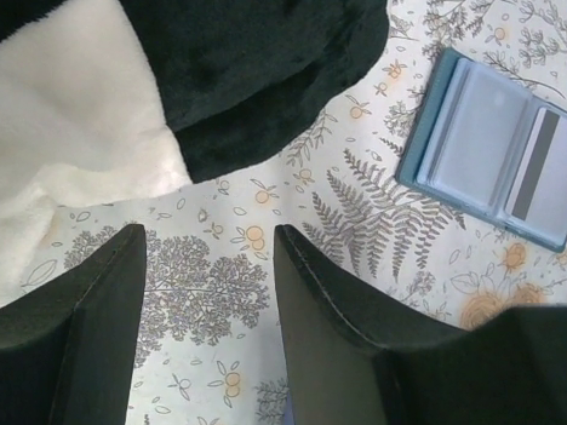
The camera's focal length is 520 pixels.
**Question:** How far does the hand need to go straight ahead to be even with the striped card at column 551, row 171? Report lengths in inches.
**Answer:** Around 6.5 in

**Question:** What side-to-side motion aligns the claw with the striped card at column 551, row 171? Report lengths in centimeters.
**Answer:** Right 25.3 cm

